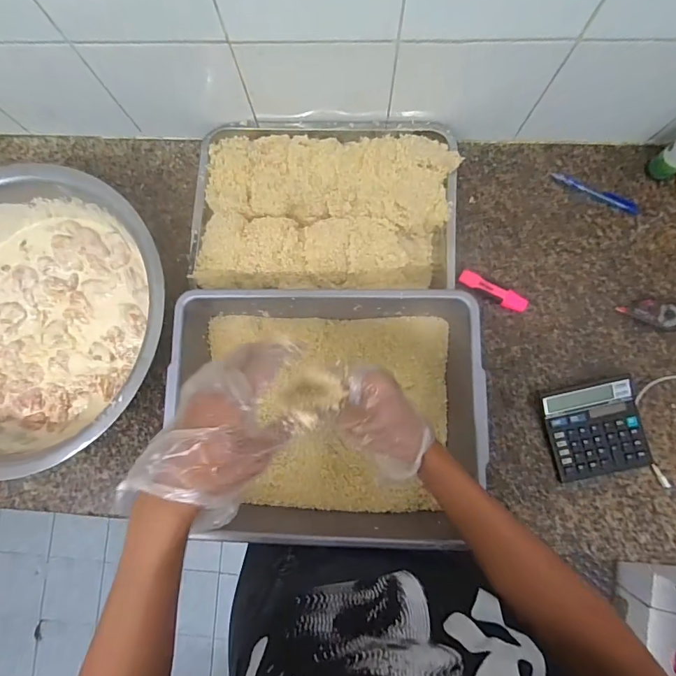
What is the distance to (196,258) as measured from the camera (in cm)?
62.6

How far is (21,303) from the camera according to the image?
2.056ft

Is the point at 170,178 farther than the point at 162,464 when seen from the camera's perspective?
Yes

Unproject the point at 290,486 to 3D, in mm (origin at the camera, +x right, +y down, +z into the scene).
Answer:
(-67, 204, 592)

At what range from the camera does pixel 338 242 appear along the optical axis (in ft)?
2.040

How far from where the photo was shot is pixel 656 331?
2.119ft

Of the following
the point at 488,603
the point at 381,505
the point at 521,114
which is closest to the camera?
the point at 488,603

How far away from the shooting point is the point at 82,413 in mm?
612

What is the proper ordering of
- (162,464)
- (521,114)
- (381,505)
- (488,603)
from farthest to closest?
(521,114), (381,505), (488,603), (162,464)

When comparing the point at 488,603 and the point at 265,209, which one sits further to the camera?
the point at 265,209

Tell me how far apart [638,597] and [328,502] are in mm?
661

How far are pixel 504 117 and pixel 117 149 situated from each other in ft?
2.057

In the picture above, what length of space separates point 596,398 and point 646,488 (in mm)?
143

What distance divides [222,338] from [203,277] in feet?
0.312

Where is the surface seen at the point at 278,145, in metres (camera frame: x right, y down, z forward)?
(-0.092, -0.294, 0.644)

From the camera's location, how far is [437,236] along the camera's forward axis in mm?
657

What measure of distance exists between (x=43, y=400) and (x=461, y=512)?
1.943ft

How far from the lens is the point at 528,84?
24.08 inches

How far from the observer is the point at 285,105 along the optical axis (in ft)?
2.144

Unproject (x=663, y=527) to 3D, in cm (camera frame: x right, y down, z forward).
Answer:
(44.4, 25.9, 61.6)

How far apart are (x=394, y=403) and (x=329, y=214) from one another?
32.8 cm

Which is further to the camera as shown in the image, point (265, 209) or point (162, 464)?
point (265, 209)

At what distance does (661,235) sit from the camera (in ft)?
2.195
